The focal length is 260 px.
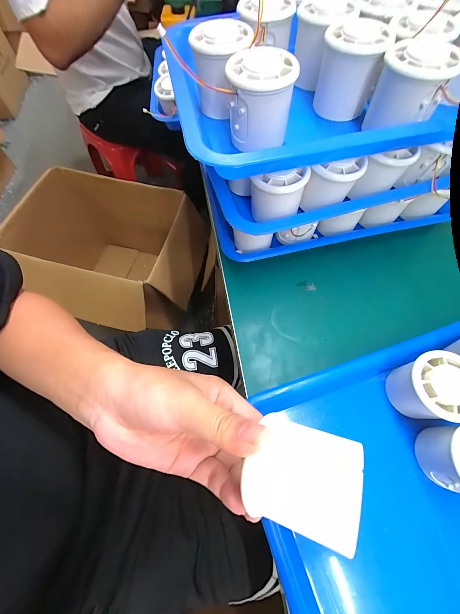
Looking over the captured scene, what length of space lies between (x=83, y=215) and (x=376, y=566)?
115.7 cm

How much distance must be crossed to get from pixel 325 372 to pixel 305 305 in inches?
3.63

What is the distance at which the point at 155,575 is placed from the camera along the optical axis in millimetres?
341

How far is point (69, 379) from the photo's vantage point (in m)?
0.213

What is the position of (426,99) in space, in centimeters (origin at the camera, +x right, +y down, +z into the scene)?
(15.7, -16.5, 20.6)

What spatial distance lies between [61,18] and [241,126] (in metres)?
0.619

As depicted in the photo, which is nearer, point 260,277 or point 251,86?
point 251,86

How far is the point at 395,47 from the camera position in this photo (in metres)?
0.213

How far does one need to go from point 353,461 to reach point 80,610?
40.2 centimetres

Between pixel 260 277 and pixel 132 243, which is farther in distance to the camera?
pixel 132 243

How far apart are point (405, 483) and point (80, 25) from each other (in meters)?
0.920

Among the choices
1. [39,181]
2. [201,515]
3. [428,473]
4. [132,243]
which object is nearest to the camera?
[428,473]

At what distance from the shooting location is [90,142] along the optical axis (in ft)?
3.313

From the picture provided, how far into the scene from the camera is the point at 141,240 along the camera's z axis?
3.502 feet

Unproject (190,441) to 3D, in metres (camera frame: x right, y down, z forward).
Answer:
(-0.030, 0.104, 0.199)

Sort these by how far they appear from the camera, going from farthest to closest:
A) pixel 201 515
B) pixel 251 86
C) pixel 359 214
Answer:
pixel 201 515 → pixel 359 214 → pixel 251 86

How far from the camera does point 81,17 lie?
50.7 cm

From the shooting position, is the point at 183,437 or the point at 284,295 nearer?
the point at 183,437

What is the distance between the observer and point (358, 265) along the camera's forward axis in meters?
0.341

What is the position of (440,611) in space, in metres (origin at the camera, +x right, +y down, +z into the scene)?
(0.163, 0.236, 0.199)

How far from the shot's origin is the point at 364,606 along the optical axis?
0.204 meters

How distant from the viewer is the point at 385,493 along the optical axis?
23.9cm

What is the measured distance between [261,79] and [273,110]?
27 mm
